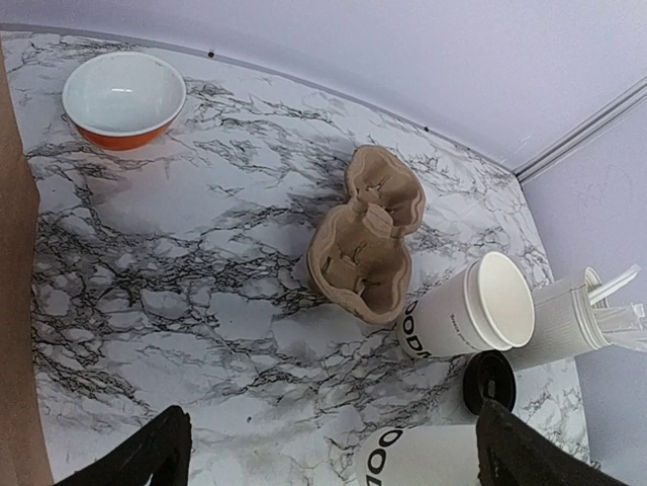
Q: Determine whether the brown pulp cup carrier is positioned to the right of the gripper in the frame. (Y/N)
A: Y.
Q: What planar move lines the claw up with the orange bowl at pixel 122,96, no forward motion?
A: Left: 209 millimeters / up: 111 millimeters.
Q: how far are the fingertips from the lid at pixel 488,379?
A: 366 millimeters.
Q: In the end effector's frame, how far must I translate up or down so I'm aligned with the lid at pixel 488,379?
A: Down: 219 millimeters.
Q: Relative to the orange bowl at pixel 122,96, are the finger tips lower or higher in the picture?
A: Lower.
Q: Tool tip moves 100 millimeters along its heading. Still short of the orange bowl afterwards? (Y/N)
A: Y.
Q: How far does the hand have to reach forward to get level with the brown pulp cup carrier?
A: 256 millimeters.
